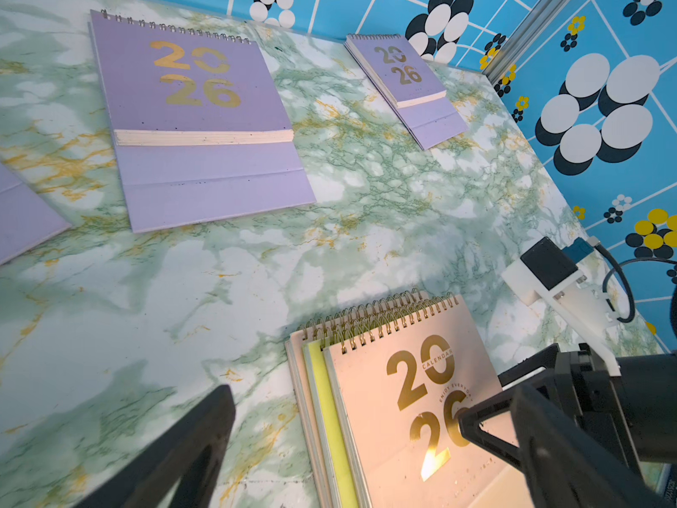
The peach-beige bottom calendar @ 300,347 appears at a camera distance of 23.1 cm.
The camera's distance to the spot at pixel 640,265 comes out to 53.0 cm.
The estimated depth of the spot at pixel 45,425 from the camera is 18.2 cm.
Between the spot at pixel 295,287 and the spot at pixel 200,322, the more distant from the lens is the spot at pixel 295,287.
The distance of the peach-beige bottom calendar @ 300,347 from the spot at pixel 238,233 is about 10.9 cm.
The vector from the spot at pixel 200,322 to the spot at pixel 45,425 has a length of 8.6 cm.
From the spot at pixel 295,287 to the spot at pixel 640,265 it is 71.7 cm.
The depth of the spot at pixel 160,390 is 20.4 cm.
